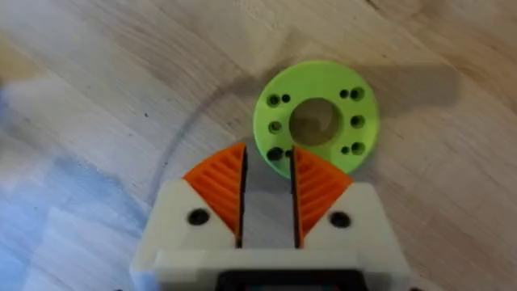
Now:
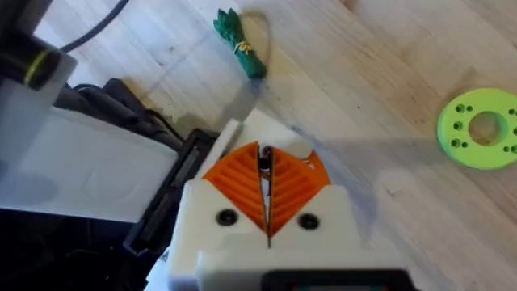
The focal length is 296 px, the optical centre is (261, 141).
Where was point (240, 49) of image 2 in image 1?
out of view
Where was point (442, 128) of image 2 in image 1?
[255, 135]
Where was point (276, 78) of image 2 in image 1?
[14, 87]
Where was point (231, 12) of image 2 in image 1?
out of view
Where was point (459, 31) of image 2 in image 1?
out of view
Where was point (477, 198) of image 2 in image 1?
hidden
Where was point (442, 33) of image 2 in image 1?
out of view
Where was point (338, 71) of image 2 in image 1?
[103, 62]
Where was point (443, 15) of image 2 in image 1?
out of view
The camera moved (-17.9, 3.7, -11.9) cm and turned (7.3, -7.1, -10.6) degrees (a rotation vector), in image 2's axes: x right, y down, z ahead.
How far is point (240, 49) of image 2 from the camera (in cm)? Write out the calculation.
In image 1: out of view, so can't triangulate
Depth ≈ 37.0 cm
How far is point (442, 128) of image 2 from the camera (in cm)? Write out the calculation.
In image 1: (255, 135)
Lens distortion: small
With the camera's turn undone = (255, 135) rotated by (-7.3, 7.1, 10.6) degrees = (289, 175)
Disparity in x = 289 - 442 = -153 px
Pixels from centre = 289 - 261 = 28 px
Depth = (focal length · move right - pixels from centre · move ahead) / disparity = (296 · (-17.9) - 28 · (-11.9)) / (-153) = (-5298.4 - (-333.2)) / (-153) = -4965.2 / (-153) = 32.5 cm
